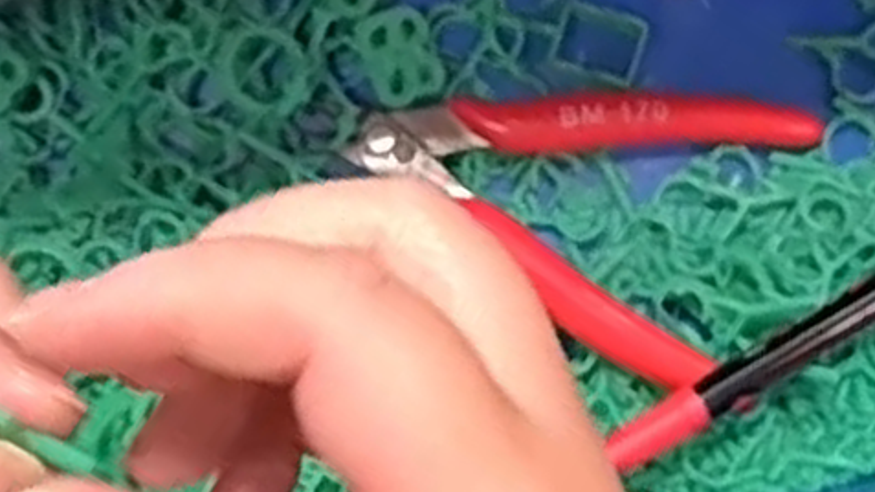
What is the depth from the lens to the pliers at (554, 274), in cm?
33.1
